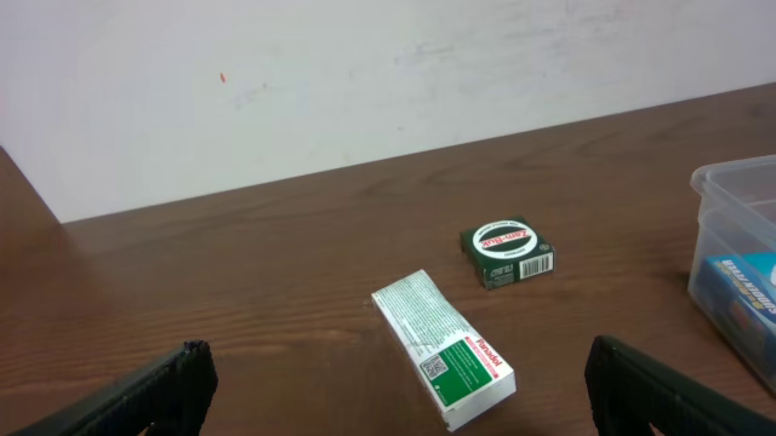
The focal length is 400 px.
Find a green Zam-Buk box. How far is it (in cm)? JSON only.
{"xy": [511, 253], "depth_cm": 33.5}
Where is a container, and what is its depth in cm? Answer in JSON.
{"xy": [734, 264], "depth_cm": 25.0}
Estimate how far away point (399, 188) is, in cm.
52.6
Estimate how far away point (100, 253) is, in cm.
53.4
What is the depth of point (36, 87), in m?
0.538
